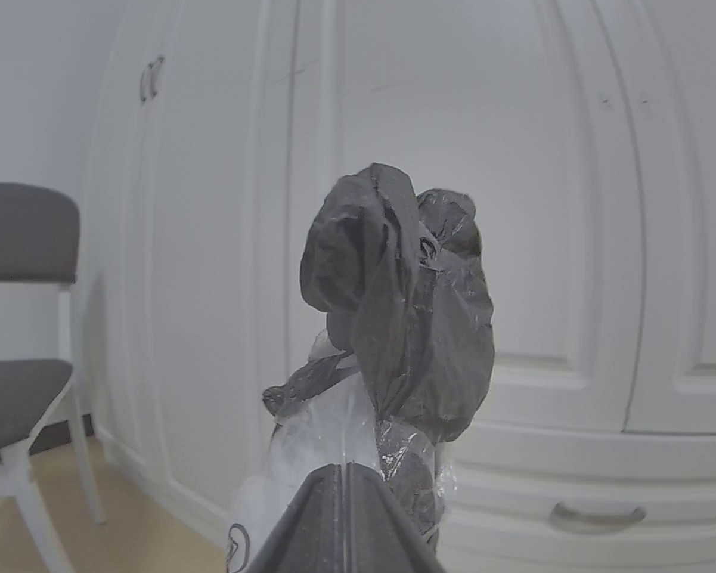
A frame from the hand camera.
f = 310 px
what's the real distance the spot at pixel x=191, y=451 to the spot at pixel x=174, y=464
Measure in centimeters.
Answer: 9.5 centimeters
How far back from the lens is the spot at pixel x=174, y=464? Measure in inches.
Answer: 20.4 inches
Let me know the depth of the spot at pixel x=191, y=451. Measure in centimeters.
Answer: 48.9 centimeters
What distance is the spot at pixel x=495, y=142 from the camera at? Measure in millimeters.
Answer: 292 millimeters
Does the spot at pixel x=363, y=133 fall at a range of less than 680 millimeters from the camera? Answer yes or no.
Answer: yes
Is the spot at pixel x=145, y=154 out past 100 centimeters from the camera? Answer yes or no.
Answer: no
